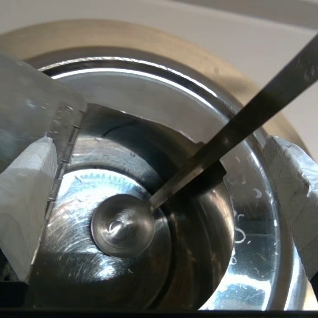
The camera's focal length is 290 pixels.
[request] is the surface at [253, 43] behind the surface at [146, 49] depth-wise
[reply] yes
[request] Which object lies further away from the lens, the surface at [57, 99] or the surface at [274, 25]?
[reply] the surface at [274, 25]
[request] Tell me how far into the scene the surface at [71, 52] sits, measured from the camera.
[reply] around 21.2 cm
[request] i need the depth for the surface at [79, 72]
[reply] around 20.8 cm
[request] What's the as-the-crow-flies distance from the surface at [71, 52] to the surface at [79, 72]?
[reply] around 1.9 cm
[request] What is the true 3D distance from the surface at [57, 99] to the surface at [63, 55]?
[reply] around 4.4 cm
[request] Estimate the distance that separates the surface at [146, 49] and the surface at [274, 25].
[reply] around 15.6 cm
